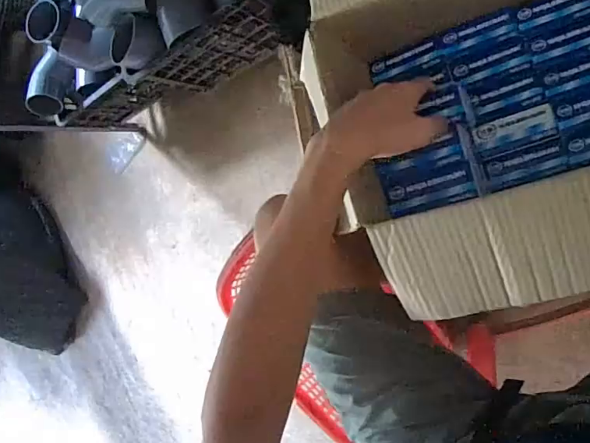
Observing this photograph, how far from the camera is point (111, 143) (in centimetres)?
136.0

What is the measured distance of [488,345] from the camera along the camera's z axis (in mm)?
770

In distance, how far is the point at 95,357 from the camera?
1.602 m

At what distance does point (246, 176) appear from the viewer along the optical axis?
3.748 feet

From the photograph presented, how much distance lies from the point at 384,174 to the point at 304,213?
0.562 feet

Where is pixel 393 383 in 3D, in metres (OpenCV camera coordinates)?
(0.093, 0.168, 0.466)

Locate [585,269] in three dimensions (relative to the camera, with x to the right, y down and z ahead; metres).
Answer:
(0.247, 0.048, 0.358)

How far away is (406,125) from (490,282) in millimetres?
162

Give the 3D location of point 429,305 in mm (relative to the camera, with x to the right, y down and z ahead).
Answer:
(125, 82, 442)

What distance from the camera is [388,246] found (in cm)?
43.6

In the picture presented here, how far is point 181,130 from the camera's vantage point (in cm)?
120.9

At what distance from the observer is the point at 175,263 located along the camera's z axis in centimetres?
127.4

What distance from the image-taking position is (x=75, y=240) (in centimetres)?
152.1

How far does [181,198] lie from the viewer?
1261 mm

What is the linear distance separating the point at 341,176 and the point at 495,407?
29.0 cm
